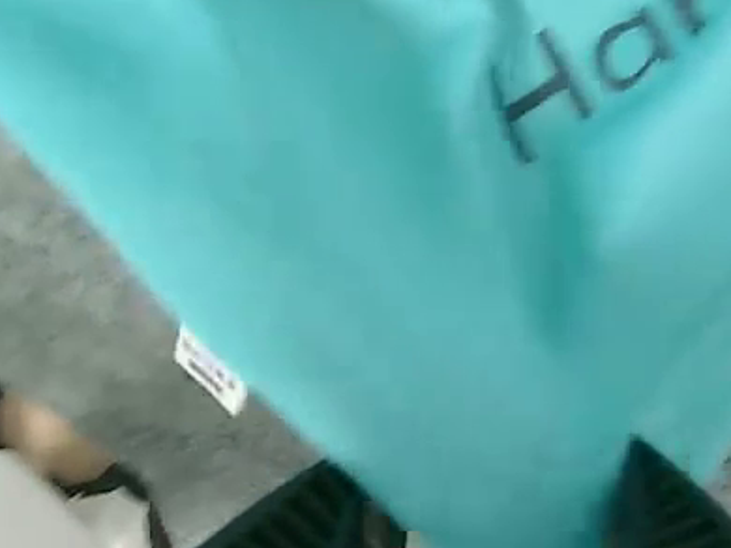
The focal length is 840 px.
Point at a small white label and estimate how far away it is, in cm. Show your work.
Position in the image: (227, 395)
Edge pixels: (177, 341), (242, 403)
Size in the image = sqrt((242 - 177)**2 + (403 - 341)**2) = 90 px
Real size ~ 2.2 cm
Distance from the camera = focal length * real size / size in the image = 840 * 2.2 / 90 = 20.5 cm
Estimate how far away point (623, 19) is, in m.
0.139
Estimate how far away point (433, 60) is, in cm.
14.1
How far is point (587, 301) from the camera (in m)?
0.146
